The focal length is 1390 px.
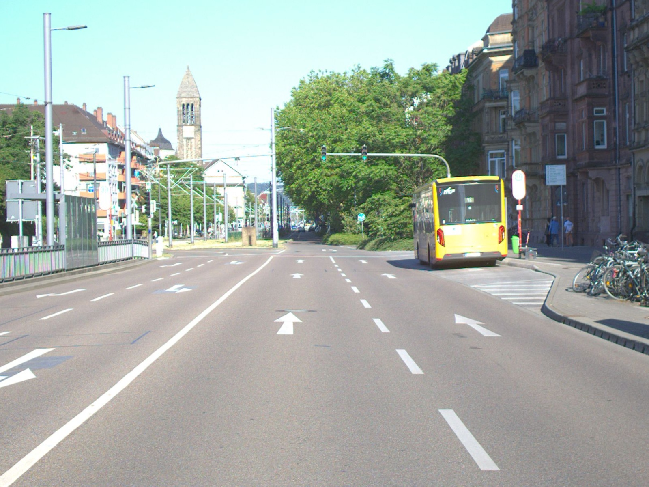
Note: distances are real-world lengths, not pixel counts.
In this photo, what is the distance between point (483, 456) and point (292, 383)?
4.71 meters

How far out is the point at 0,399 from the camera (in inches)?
521

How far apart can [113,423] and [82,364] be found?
5.35 m

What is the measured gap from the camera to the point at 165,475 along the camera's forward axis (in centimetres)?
877

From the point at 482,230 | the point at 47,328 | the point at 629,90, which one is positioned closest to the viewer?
the point at 47,328

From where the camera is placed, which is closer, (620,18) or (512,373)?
(512,373)

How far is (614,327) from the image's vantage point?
20598 mm

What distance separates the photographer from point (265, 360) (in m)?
16.5

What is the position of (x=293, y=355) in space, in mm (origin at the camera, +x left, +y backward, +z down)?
(376, -17094, 1371)

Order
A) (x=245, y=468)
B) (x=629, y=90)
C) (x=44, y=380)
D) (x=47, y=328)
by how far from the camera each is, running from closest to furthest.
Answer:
(x=245, y=468) < (x=44, y=380) < (x=47, y=328) < (x=629, y=90)

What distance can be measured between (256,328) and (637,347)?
608 cm

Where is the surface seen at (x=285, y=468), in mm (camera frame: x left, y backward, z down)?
(254, -9133, 1465)

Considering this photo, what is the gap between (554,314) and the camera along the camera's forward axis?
2569 cm

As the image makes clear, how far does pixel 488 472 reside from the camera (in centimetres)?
899

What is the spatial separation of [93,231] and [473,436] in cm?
4295

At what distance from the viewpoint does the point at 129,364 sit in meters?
16.1

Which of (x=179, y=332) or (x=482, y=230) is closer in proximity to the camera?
(x=179, y=332)

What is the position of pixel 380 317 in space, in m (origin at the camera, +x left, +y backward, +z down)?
(-0.97, -24.22, 1.28)

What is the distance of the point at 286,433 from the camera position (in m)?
10.7

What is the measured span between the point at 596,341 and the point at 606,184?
192 feet

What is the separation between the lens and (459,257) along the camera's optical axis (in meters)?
48.9

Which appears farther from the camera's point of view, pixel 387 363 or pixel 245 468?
pixel 387 363

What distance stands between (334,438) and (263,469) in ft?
4.31
